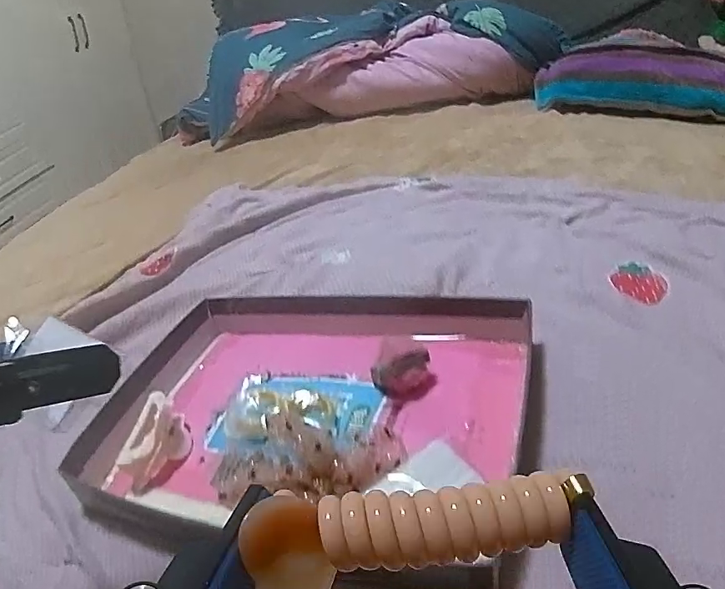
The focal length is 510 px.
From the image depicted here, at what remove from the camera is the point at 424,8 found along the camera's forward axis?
1.353m

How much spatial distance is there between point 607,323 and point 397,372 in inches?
7.05

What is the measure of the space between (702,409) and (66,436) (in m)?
0.512

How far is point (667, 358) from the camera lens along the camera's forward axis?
0.329m

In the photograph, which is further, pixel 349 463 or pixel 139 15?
pixel 139 15

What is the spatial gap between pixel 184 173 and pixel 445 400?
3.698 feet

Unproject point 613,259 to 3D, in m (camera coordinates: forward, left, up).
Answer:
(0.462, -0.245, 0.040)

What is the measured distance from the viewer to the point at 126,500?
27.1 cm

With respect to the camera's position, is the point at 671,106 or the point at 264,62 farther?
the point at 264,62

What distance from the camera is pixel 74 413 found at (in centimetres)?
42.4

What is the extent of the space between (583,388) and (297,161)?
84.3 cm

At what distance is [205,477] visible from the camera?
0.325 m

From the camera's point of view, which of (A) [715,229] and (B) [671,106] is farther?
(B) [671,106]

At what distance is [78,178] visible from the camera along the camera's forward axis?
2351mm

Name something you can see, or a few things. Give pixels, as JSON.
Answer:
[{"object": "peach-coloured spiral coil tie", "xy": [448, 516]}]

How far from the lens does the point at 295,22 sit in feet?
4.571

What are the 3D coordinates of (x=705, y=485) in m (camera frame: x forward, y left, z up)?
(0.231, -0.196, -0.105)

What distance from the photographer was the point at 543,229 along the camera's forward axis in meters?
0.541
